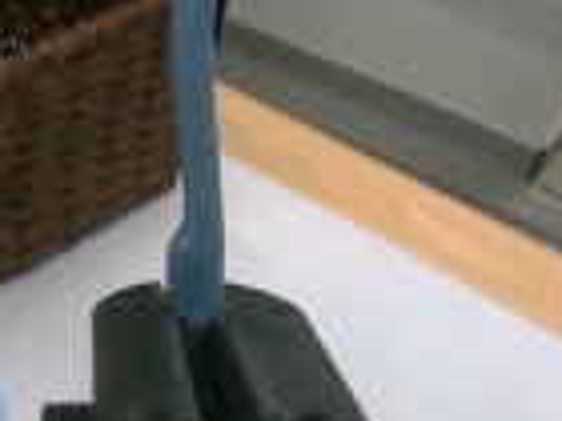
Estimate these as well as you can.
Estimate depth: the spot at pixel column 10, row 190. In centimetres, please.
Approximately 36.5 centimetres
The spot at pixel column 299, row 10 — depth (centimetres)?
Approximately 191.7 centimetres
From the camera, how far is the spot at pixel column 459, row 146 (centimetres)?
Approximately 188.2 centimetres
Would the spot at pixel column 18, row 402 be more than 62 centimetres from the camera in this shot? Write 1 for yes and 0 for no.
0
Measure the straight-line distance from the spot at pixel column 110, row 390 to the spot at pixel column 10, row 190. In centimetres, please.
Approximately 30.2 centimetres
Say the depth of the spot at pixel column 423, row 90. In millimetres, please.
Approximately 1876 millimetres
